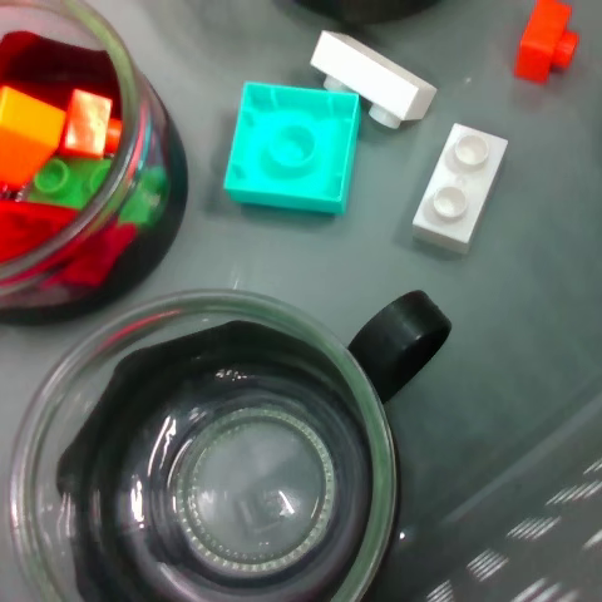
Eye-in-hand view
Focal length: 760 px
Planning a pinch grasp on the teal square block at 291,147: how wide is it, in inches?
1.3 inches
What's the depth of the teacup in this frame, in inches?
7.4 inches
how far away is the teacup at 207,470 from the small red block at 546,35
I need it in inches.
5.6 inches
